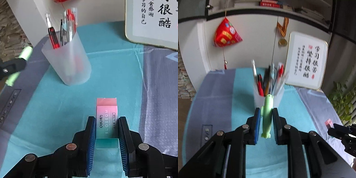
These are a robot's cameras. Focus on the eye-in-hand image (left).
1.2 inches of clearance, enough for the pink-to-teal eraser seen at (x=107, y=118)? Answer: yep
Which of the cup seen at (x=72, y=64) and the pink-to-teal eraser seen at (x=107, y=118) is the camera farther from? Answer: the cup
